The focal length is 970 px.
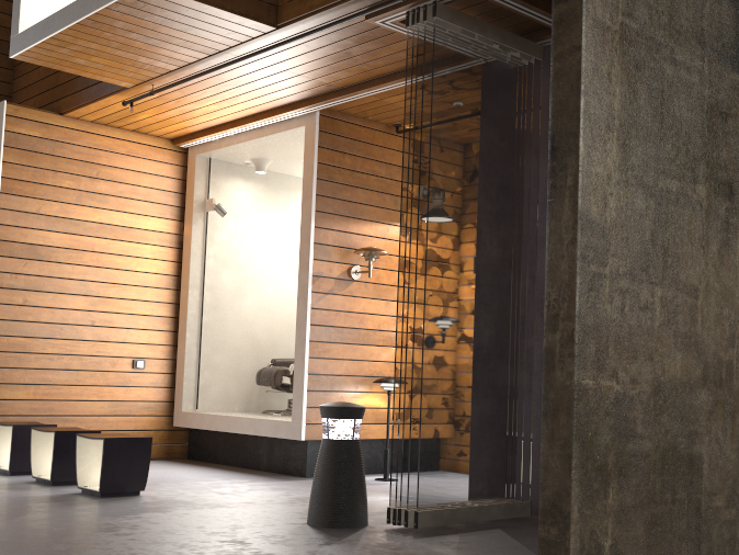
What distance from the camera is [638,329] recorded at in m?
3.86

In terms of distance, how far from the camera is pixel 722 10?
442 cm

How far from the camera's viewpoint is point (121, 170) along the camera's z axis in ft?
30.1

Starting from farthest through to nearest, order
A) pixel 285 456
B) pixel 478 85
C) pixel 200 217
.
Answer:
1. pixel 200 217
2. pixel 285 456
3. pixel 478 85

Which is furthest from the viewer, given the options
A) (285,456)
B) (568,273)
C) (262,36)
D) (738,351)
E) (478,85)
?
(285,456)

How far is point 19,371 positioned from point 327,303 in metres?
2.72

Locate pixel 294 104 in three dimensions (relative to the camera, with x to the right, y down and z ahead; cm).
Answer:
(-61, -141, 804)

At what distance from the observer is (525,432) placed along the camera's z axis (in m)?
5.90

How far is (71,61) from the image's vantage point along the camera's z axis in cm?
730

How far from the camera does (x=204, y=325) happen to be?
9.44 meters

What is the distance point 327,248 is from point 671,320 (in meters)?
4.39

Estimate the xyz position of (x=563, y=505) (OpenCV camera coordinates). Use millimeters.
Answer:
(717, 843, 3542)

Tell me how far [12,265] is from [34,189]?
2.29 feet

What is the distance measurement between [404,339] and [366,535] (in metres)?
1.11

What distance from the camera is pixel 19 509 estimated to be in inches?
227

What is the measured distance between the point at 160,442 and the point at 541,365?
444 cm

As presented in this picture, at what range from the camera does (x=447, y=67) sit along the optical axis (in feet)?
18.4

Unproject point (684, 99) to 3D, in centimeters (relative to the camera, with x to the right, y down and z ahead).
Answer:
(137, -77, 417)

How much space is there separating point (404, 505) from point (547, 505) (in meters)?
1.90

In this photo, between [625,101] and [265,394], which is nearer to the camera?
[625,101]

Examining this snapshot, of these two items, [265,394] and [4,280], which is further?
[265,394]

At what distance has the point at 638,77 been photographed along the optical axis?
3.94m

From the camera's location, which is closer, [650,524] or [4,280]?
[650,524]
